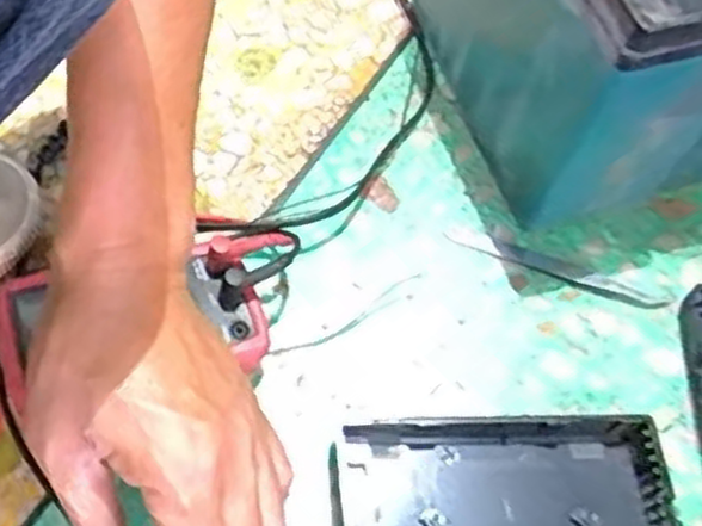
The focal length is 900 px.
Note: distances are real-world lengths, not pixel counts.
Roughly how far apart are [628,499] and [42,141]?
364mm

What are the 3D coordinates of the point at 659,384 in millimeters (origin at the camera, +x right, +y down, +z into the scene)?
(150, 60, 501)

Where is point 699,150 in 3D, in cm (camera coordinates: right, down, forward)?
(17.7, -6.1, 51.8)

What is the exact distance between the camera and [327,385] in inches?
18.84

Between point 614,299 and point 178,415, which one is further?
point 614,299

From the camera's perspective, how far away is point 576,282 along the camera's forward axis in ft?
1.71

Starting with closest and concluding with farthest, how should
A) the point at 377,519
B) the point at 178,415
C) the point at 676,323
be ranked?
the point at 178,415, the point at 377,519, the point at 676,323

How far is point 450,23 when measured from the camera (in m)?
0.55

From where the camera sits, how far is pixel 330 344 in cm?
48.9

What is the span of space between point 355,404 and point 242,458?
150mm

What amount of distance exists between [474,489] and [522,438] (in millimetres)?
35

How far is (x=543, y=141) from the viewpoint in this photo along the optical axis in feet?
1.61

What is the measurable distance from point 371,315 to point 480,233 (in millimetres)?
82

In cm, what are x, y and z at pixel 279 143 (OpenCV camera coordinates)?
(-4.5, -7.2, 54.2)

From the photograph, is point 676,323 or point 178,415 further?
point 676,323

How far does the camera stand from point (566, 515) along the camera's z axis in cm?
46.2

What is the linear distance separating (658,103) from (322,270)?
0.18 metres

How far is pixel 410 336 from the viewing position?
0.49 meters

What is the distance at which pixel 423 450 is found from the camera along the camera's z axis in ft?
1.52

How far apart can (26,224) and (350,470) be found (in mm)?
213

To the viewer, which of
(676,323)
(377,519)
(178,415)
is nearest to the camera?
(178,415)

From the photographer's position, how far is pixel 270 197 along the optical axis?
0.53 m
